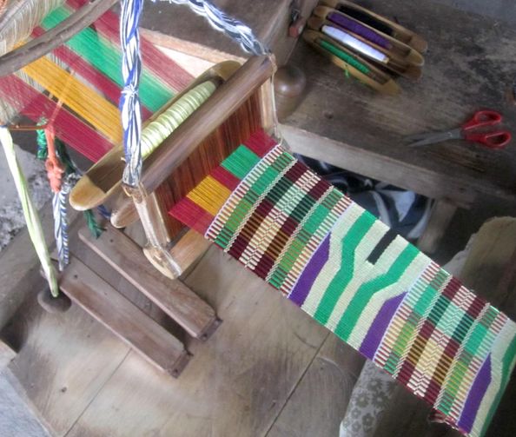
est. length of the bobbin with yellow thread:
0.2 meters
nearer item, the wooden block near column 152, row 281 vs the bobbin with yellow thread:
the bobbin with yellow thread
